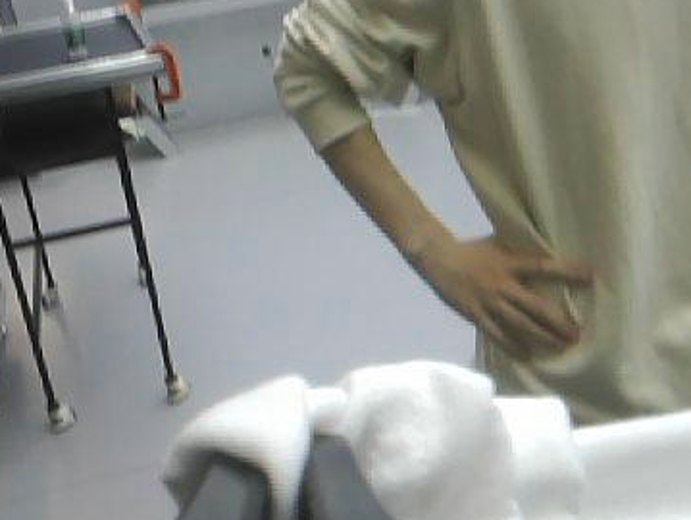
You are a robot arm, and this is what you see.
(1) Could you estimate how far the surface at x=345, y=305 is from the camera?
(A) 3.37 m
(B) 26.90 m
(C) 13.46 m
(D) 6.73 m
Solution: (A) 3.37 m
(2) Depth reading at the surface at x=189, y=33?
(A) 5.04 m
(B) 10.08 m
Solution: (A) 5.04 m
(3) what's the real distance the surface at x=368, y=328 to the surface at x=189, y=33
(A) 2.52 m
(B) 7.40 m
(C) 4.32 m
Solution: (A) 2.52 m
(4) Estimate how far from the lens the surface at x=147, y=453 is.
(A) 5.50 m
(B) 2.66 m
Solution: (B) 2.66 m
(5) camera to the surface at x=368, y=328 distance pls
(A) 3.18 m
(B) 1.51 m
(C) 2.19 m
(D) 4.62 m
Solution: (A) 3.18 m
